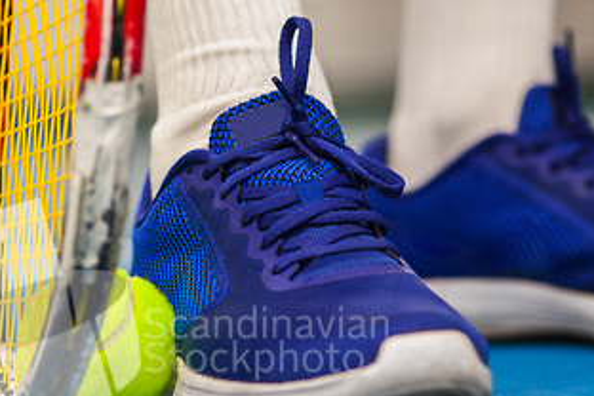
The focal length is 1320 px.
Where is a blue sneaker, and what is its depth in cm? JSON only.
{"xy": [297, 278], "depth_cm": 54.8}
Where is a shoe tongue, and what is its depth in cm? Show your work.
Pixel: (292, 170)
Edge pixels: (246, 101), (362, 269)
Span in the image = √((362 − 246)² + (269 − 101)²) = 204 px
Real span ≈ 9.2 cm
Depth = focal length × real span ÷ span in the image = 1320 × 9.2 ÷ 204 = 59.5 cm
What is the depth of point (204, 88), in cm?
61.7
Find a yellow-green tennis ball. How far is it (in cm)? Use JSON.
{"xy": [124, 356], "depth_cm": 57.2}
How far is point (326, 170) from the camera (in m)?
0.577
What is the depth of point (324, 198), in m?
0.566
